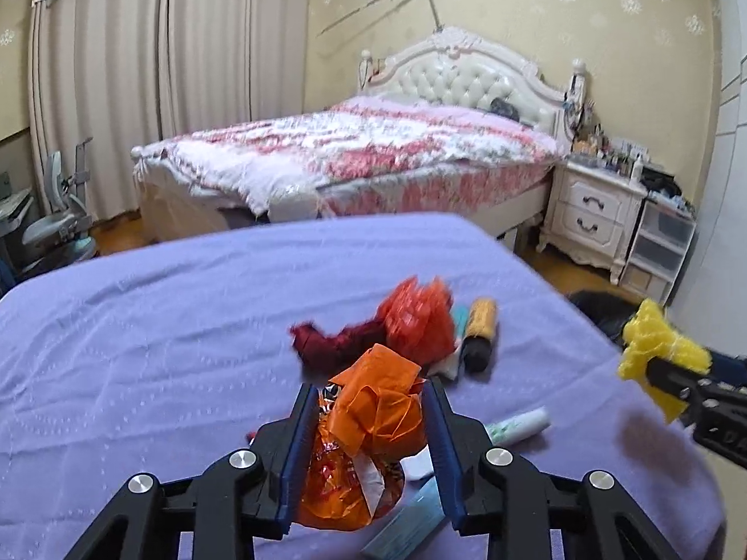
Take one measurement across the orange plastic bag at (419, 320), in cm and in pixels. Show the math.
Physical span ≈ 4.4 cm
Endpoints: (387, 332), (449, 310)
Span in pixels = √((449 − 387)² + (332 − 310)²) = 66 px
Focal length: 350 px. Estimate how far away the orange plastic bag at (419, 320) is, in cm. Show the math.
Depth = focal length × physical span ÷ span in pixels = 350 × 4.4 ÷ 66 = 23.3 cm
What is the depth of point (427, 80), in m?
2.20
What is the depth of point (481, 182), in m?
1.11
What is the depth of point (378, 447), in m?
0.11
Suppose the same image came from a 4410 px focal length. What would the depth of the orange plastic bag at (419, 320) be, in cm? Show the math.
Depth = focal length × physical span ÷ span in pixels = 4410 × 4.4 ÷ 66 = 294.0 cm
